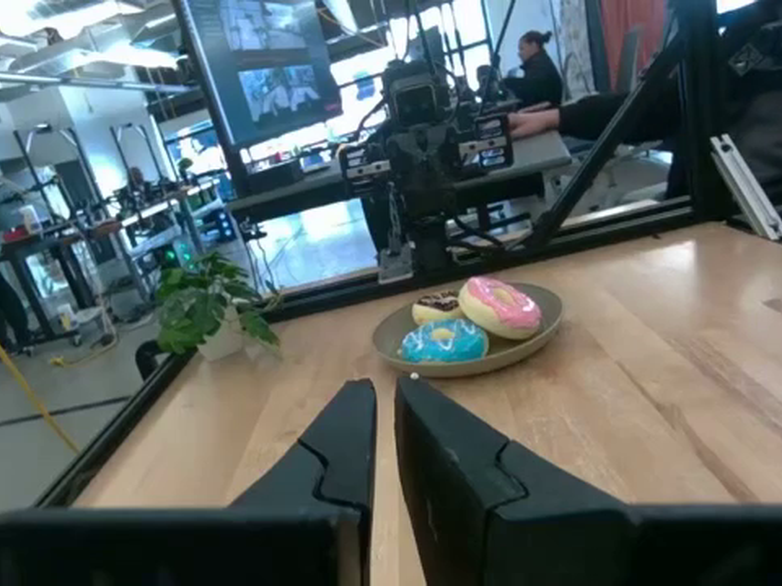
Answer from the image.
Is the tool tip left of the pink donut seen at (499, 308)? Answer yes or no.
yes

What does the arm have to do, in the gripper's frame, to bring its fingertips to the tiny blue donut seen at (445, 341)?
right 98 mm / down 150 mm / forward 355 mm

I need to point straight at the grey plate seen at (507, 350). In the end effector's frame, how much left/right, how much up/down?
right 146 mm / down 145 mm

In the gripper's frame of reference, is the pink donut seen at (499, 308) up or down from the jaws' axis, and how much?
down 125 mm

